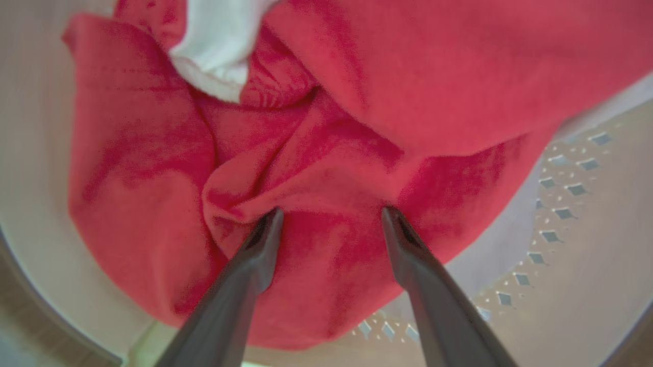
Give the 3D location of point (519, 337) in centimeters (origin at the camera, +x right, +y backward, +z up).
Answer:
(9.3, -11.6, -6.9)

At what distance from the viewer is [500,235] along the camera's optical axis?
0.457 ft

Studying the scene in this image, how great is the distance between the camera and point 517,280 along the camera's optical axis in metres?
0.13

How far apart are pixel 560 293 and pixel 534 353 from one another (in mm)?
30

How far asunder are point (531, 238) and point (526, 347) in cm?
5.4

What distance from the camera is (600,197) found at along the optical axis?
0.341 feet

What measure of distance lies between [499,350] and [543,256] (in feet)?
0.33

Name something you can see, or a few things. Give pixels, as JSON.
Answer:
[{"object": "clothing", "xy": [327, 152]}]

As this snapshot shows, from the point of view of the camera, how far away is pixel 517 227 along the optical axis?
13.6 centimetres

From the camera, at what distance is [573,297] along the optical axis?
10.4cm

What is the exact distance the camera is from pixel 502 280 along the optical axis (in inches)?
5.41

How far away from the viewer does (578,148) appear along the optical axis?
4.57 inches

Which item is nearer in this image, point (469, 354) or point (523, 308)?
point (469, 354)

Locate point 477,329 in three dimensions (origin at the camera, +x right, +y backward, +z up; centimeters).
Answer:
(3.5, -5.6, -3.1)

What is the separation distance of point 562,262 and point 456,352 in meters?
0.10

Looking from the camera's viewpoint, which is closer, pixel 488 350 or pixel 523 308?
pixel 488 350

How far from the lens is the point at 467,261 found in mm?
144
